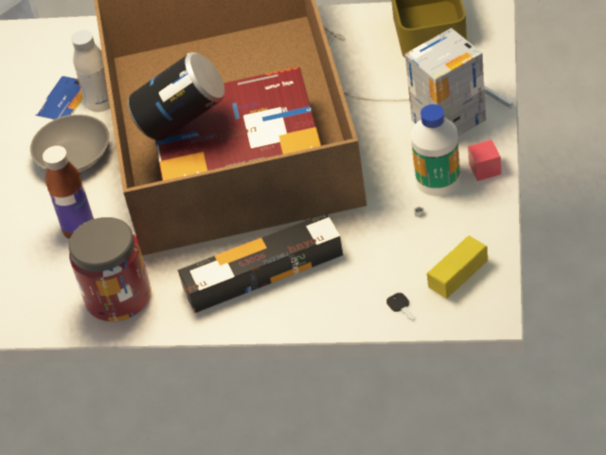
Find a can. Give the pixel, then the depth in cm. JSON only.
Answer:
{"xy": [176, 97], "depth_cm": 204.4}

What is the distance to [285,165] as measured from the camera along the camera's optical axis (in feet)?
6.60

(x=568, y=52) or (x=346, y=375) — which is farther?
(x=568, y=52)

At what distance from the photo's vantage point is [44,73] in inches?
92.41

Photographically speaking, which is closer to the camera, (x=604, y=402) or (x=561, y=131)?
(x=604, y=402)

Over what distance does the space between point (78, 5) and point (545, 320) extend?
51.49 inches

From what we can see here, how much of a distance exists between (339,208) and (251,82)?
0.22m

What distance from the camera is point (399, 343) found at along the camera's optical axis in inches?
76.21

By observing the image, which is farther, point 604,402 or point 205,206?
point 604,402

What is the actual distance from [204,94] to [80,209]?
224 millimetres

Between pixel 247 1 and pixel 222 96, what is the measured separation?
295mm

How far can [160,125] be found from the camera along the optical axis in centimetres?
207.0

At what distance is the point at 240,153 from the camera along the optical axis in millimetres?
2096

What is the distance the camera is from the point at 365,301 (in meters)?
1.98

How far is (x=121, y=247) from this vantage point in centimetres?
194.2

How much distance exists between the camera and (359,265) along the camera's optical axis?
79.68 inches

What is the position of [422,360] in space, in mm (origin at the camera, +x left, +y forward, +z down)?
(-200, 2675, 222)

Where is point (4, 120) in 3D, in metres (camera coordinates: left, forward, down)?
(0.427, 2.289, -0.152)
